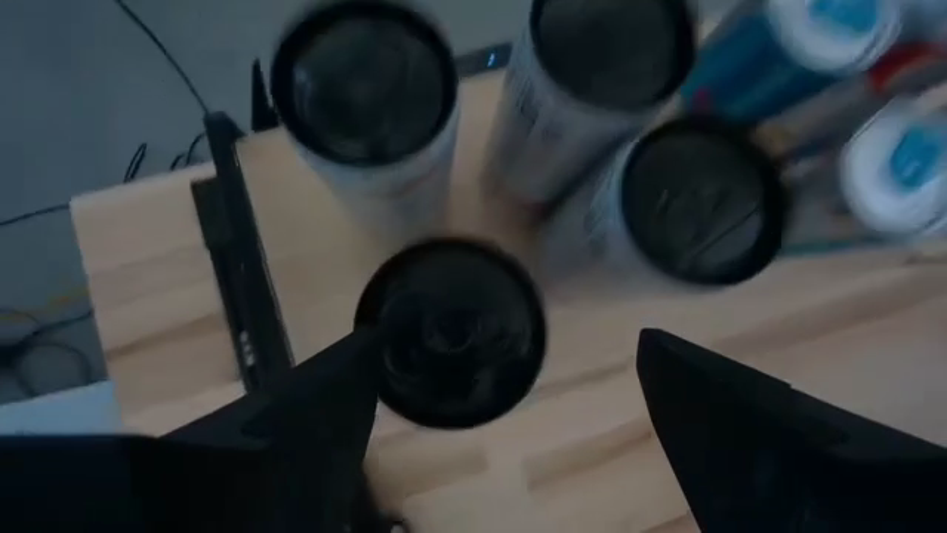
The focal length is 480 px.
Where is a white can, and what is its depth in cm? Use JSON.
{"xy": [892, 163], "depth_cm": 17.5}
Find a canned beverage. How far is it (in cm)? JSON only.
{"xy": [363, 74], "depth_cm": 14.1}
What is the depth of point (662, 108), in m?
0.151
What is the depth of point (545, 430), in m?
0.433
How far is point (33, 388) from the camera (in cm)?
116.2
